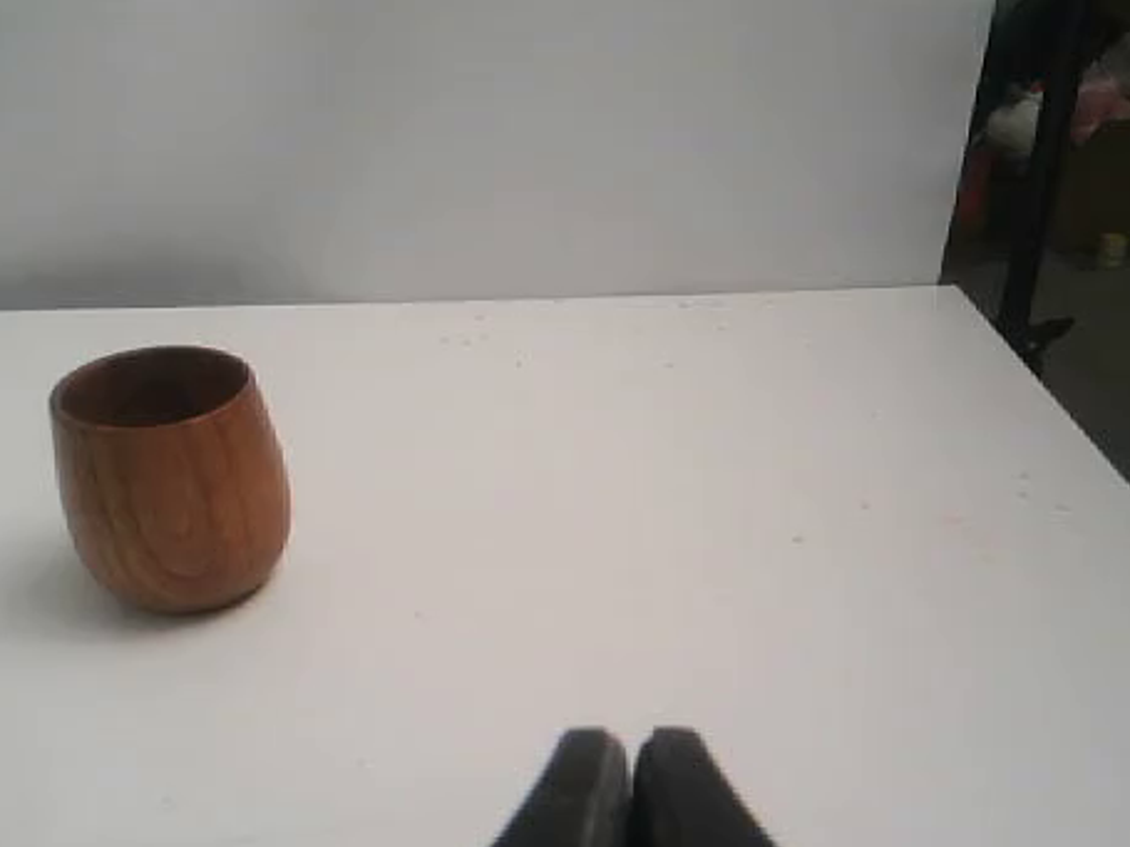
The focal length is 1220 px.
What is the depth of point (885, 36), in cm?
66.2
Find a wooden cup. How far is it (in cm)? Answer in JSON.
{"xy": [170, 458], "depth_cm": 40.3}
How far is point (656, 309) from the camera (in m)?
0.700
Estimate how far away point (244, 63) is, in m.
0.651
